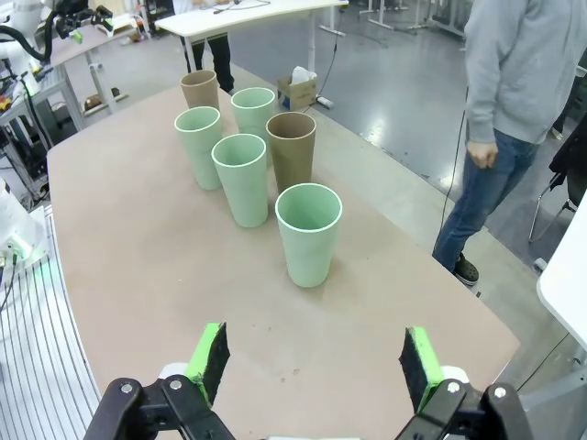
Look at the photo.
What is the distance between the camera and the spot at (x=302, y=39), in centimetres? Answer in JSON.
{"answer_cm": 368.6}
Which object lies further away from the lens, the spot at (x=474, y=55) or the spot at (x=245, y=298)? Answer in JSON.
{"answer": "spot at (x=474, y=55)"}
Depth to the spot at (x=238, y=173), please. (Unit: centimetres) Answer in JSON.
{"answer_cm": 49.9}
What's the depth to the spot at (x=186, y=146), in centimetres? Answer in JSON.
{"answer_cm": 59.5}
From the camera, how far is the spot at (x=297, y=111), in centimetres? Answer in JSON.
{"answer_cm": 260.1}
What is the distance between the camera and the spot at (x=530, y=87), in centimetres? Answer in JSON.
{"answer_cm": 65.5}
